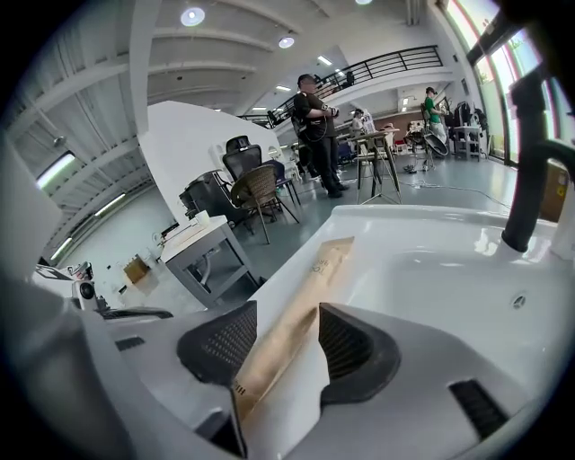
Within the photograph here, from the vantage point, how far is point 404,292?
10.7 cm

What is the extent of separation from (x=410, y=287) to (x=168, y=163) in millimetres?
3511

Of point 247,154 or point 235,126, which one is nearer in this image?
point 247,154

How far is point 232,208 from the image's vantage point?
2275mm

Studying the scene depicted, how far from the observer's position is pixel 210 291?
2.433 feet

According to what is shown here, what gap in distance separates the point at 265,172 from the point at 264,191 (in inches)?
7.11

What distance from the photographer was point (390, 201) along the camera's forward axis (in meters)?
1.13

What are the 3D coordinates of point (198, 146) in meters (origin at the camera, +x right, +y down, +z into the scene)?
(-2.116, -2.117, 2.547)

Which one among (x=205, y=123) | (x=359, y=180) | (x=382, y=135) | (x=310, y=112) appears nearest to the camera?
(x=382, y=135)

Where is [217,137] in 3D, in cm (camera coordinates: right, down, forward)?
(-181.9, -259.7, 287.6)

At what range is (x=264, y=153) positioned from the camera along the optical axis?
13.124 feet

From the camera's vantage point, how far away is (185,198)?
2.10 m

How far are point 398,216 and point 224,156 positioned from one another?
1624 millimetres

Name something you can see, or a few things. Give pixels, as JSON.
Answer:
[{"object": "long flat tan paper packet", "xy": [305, 302]}]

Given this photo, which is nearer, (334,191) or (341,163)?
(334,191)

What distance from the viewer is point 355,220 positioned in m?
0.22

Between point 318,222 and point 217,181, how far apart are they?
1845mm

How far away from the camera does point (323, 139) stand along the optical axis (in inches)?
55.80
